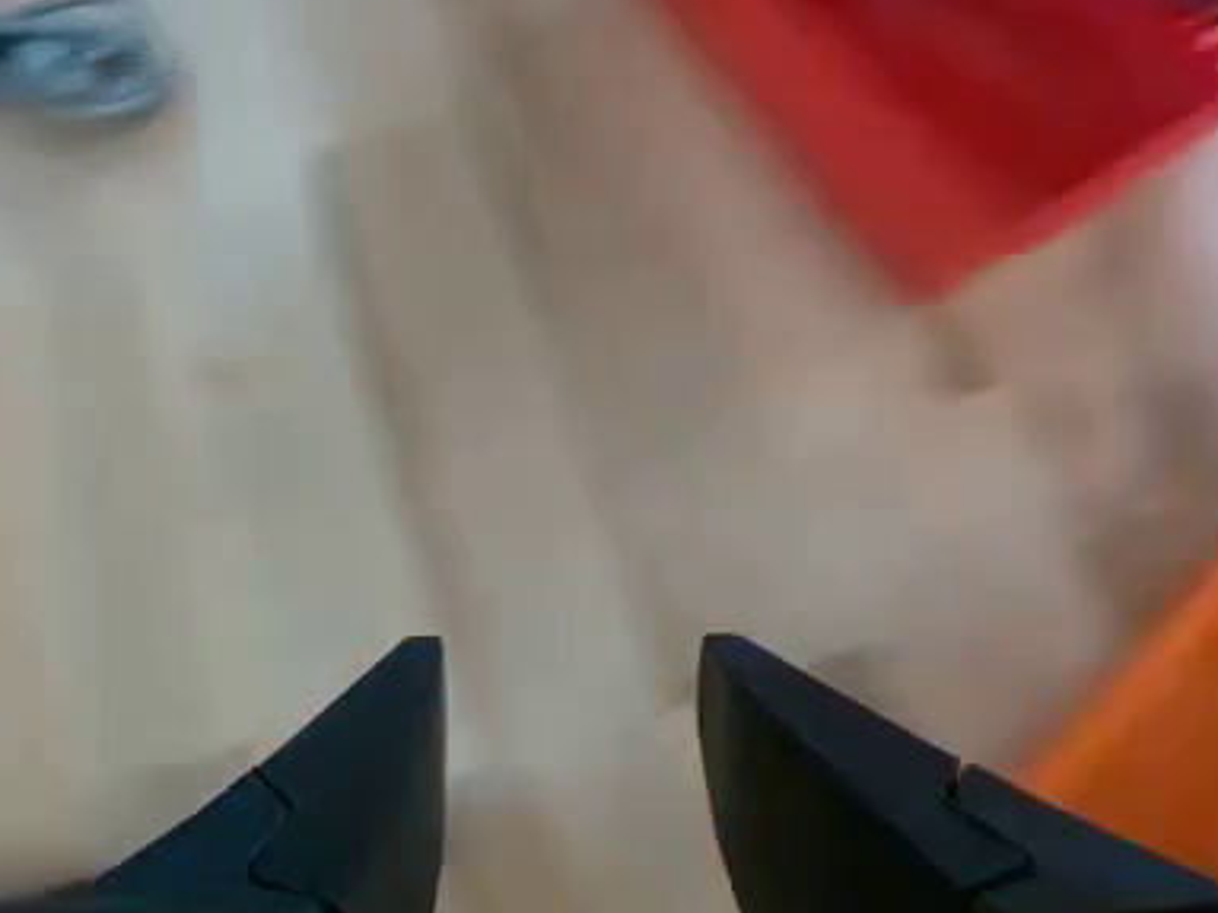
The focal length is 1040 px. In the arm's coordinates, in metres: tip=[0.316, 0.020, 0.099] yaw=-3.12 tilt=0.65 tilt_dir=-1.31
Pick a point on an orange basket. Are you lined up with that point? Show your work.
Orange basket: pixel (1213, 749)
Spot straight below the gripper: (644, 746)
Error right in the image ≈ 0.100 m
Error up in the image ≈ -0.002 m
Image right, in the arm's axes = (cos(yaw), sin(yaw)) = (cos(-3.12), sin(-3.12)) = (-1.000, -0.022)
Image up, in the arm's axes = (-sin(yaw), cos(yaw)) = (0.022, -1.000)
Move = error right * image right + error up * image up = 0.100 * (-1.000, -0.022) + (-0.002) * (0.022, -1.000) = (-0.100, 0.000) m
Target = tip + move = (0.316, 0.020) + (-0.100, 0.000) = (0.216, 0.020) m
Distance to move = sqrt((-0.100)^2 + 0.000^2) = 0.100 m
Lined up (within 0.02 m)? 0.100 >= 0.02, so no
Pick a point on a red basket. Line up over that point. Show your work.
Red basket: pixel (981, 81)
Spot straight below the gripper: (644, 746)
Error right in the image ≈ 0.081 m
Error up in the image ≈ 0.148 m
Image right, in the arm's axes = (cos(yaw), sin(yaw)) = (cos(-3.12), sin(-3.12)) = (-1.000, -0.022)
Image up, in the arm's axes = (-sin(yaw), cos(yaw)) = (0.022, -1.000)
Move = error right * image right + error up * image up = 0.081 * (-1.000, -0.022) + 0.148 * (0.022, -1.000) = (-0.078, -0.150) m
Target = tip + move = (0.316, 0.020) + (-0.078, -0.150) = (0.238, -0.130) m
Distance to move = sqrt((-0.078)^2 + (-0.150)^2) = 0.169 m
Lined up before moving (within 0.02 m)? 0.169 >= 0.02, so no
